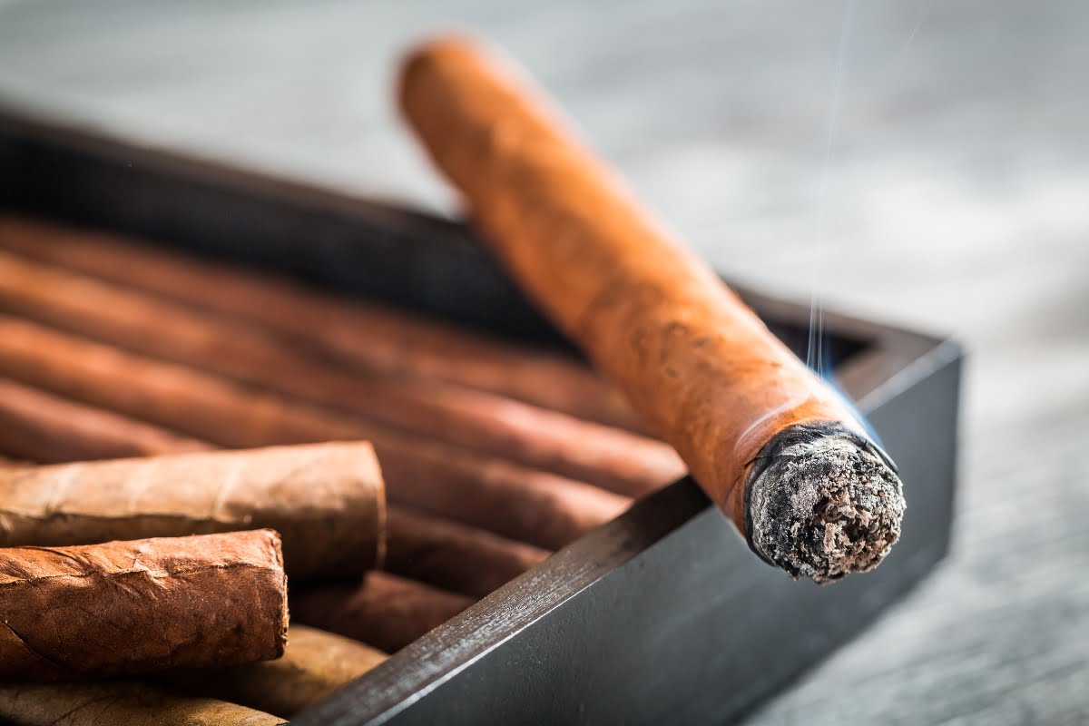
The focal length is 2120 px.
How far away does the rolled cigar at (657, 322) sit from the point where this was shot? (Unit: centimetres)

28.9 centimetres

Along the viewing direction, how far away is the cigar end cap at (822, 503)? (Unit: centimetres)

24.8 centimetres

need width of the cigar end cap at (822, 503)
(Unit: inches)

0.7 inches

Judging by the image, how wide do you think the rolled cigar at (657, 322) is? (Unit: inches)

0.8 inches

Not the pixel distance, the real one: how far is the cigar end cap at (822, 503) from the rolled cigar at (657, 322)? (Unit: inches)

2.0 inches

